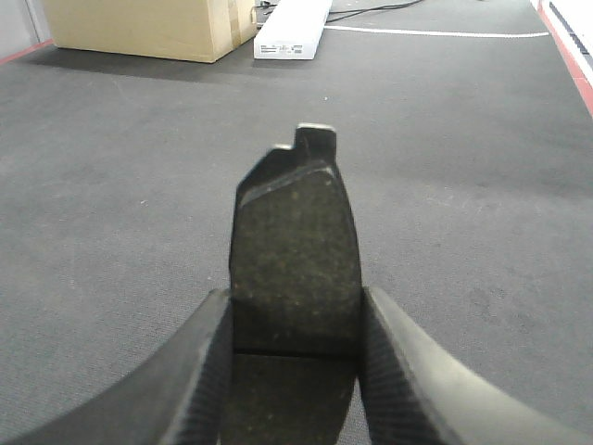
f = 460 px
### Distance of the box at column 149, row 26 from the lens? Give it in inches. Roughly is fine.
41 in, roughly.

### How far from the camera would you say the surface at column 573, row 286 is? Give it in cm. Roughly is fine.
46 cm or so.

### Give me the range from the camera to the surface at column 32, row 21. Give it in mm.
That's 1246 mm.

